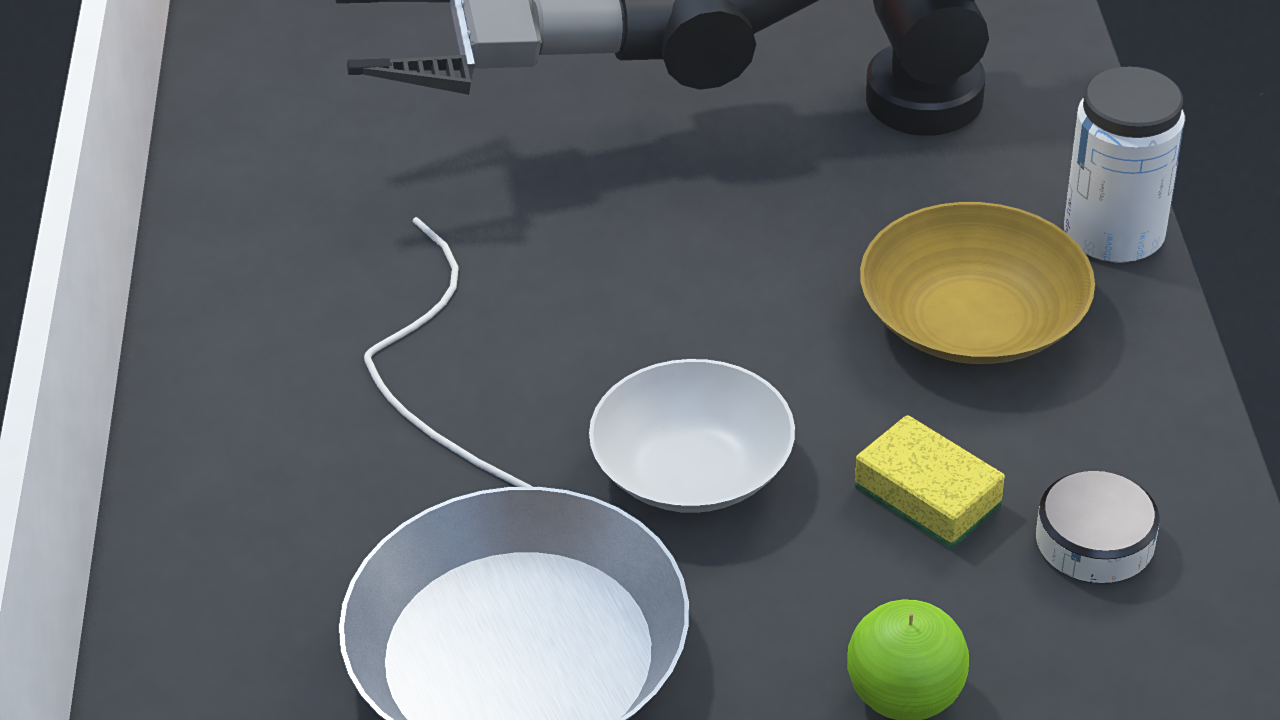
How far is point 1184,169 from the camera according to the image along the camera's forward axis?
3.418 m

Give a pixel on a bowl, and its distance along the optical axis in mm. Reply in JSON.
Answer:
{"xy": [977, 281], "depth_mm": 1877}

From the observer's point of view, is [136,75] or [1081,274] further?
[136,75]

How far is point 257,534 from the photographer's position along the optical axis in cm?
170.7

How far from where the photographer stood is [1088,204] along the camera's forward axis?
1862 mm

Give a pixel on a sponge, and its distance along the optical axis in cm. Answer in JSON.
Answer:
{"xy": [929, 481], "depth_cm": 167.7}

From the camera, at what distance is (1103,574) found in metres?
1.634

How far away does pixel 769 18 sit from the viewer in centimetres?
193.3

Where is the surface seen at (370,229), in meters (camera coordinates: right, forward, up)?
(-0.228, 1.955, 0.110)

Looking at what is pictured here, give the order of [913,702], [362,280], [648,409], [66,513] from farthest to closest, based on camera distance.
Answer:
[362,280] > [648,409] > [66,513] > [913,702]

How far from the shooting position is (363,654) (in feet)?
5.208

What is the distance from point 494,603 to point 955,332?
446 mm

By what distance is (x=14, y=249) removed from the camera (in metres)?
3.372

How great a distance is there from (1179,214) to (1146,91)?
61.79 inches

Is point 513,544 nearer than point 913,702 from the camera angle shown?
No

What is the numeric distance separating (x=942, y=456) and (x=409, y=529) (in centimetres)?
39.2

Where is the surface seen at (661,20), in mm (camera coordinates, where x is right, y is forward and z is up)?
(18, 1919, 282)

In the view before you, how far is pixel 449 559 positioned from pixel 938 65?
2.090ft

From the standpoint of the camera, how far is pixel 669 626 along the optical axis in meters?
1.596
